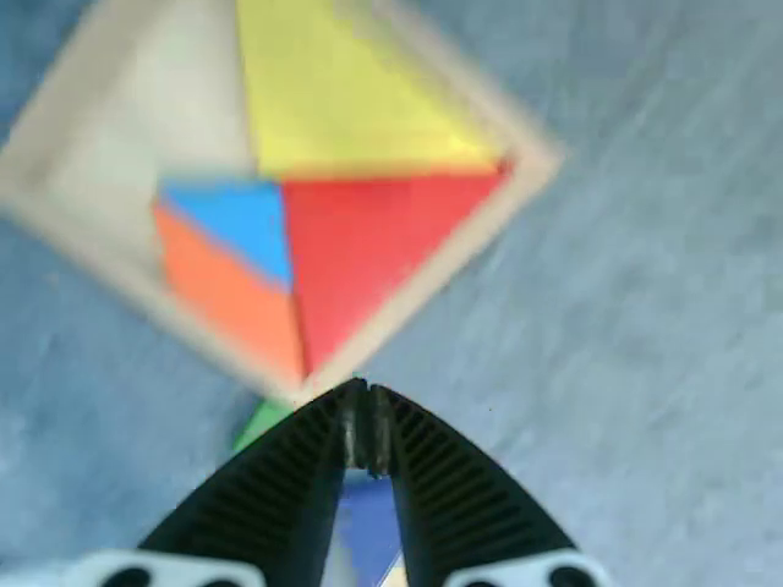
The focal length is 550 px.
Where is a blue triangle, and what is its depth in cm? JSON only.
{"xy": [237, 213], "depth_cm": 16.0}
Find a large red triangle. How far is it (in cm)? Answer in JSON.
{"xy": [360, 232], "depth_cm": 16.2}
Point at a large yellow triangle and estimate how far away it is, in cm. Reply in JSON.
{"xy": [340, 104], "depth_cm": 14.9}
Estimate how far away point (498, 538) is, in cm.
8.3
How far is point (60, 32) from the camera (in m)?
0.15
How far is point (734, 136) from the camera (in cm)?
16.2
